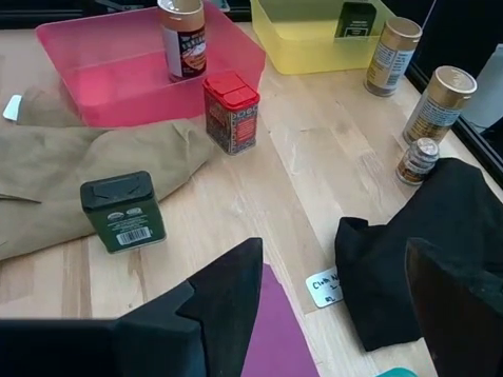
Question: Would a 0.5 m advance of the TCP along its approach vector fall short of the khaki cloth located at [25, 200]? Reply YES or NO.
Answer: NO

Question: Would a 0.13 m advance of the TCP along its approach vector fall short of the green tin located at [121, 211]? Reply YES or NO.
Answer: YES

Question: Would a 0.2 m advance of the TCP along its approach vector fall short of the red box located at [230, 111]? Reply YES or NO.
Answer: YES

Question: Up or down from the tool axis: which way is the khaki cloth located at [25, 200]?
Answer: down

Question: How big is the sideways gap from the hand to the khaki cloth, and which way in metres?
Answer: left 0.299 m

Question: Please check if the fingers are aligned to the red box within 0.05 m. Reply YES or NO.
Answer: NO

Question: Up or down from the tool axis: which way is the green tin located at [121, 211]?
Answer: down

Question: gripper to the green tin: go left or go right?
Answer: left

